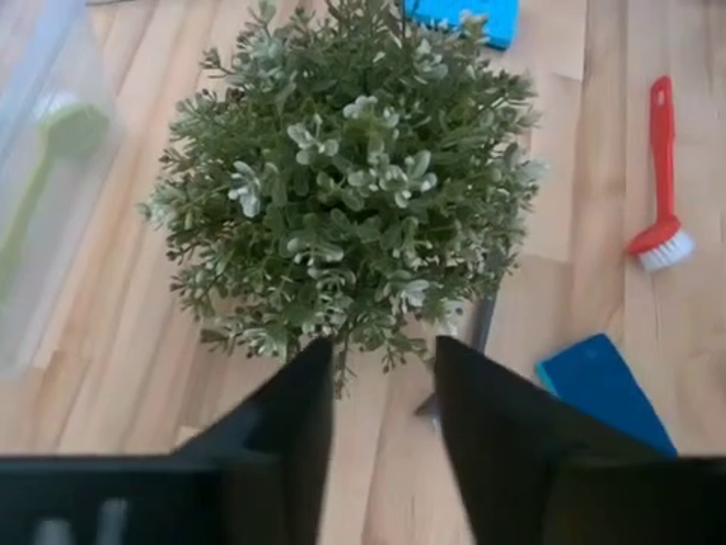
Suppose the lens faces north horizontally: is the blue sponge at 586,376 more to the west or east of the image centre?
East.
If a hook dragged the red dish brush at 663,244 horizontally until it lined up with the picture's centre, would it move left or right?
Left.
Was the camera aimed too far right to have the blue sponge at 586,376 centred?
No.
